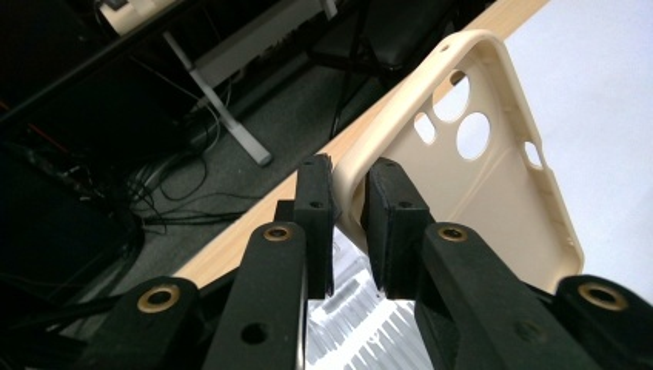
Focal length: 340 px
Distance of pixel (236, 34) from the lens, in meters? 1.527 meters
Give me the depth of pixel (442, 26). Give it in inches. 40.0 inches
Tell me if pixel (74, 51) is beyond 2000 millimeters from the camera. Nope
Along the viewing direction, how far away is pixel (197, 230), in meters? 1.382 meters
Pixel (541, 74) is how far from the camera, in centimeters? 41.4 centimeters
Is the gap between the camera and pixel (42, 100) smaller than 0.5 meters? Nope
